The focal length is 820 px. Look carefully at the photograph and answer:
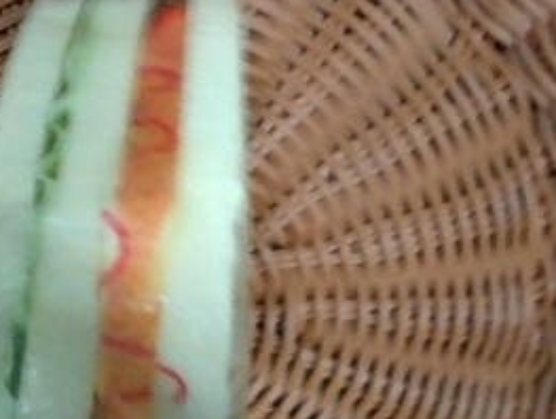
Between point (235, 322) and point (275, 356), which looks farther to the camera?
point (275, 356)

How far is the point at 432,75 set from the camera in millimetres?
203

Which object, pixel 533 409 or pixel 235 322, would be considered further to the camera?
pixel 533 409

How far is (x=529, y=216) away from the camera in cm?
21.5

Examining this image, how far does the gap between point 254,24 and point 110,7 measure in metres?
0.039

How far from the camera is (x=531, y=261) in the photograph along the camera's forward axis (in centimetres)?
22.0

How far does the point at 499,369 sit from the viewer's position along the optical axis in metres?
0.226

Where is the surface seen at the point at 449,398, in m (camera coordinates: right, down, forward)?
(0.044, 0.049, 0.228)

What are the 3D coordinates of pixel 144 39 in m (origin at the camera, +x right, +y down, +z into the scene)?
(-0.028, -0.036, 0.169)

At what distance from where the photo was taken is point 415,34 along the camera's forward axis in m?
0.200

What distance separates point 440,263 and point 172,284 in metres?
0.094

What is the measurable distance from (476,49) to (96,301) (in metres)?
0.114

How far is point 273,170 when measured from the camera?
0.684ft

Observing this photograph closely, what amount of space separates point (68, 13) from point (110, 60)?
0.019 m

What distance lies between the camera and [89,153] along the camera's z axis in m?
0.152

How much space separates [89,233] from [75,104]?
2.9 cm

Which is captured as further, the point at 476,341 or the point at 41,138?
the point at 476,341

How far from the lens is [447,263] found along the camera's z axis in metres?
0.216

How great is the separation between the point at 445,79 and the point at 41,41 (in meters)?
0.097

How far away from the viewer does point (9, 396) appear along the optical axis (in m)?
0.132

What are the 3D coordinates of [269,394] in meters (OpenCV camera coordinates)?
(-0.003, 0.049, 0.224)
